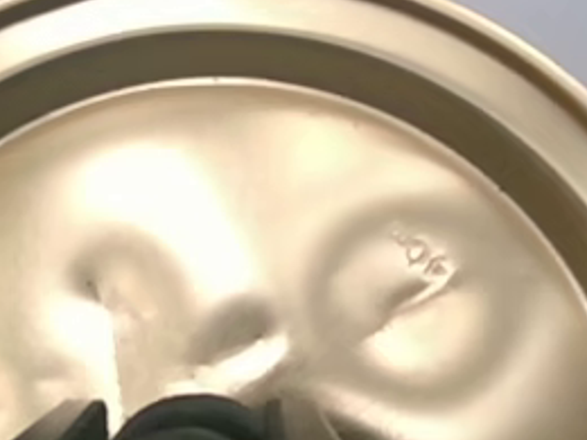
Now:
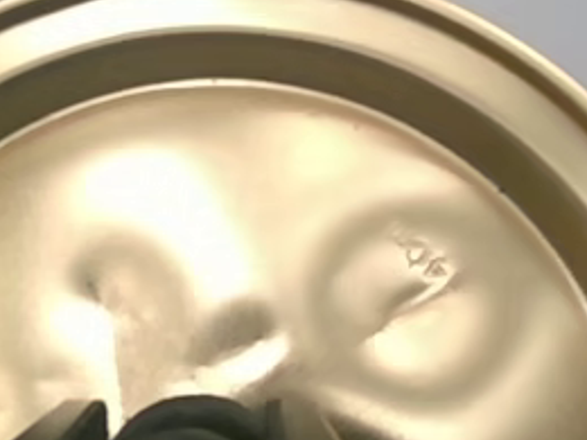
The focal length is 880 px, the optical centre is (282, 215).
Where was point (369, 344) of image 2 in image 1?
[368, 342]
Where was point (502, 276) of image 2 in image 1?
[502, 274]
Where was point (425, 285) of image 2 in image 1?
[425, 283]
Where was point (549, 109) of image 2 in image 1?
[554, 109]
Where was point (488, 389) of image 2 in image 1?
[492, 392]
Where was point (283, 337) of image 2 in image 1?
[282, 335]
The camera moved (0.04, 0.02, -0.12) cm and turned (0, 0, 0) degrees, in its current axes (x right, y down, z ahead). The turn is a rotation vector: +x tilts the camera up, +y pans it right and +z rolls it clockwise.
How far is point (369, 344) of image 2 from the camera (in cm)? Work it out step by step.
In image 1: (368, 342)
Lens distortion: small
Corrected for the turn = (368, 342) rotated by (0, 0, 0) degrees = (368, 342)
Shift in y = 342 − 344 = -2 px, too small to triangulate
Depth ≈ 13.9 cm
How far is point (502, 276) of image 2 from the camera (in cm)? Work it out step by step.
In image 1: (502, 274)
Lens distortion: small
Corrected for the turn = (502, 274) rotated by (0, 0, 0) degrees = (502, 274)
Shift in y = 274 − 276 = -2 px, too small to triangulate
Depth ≈ 14.0 cm
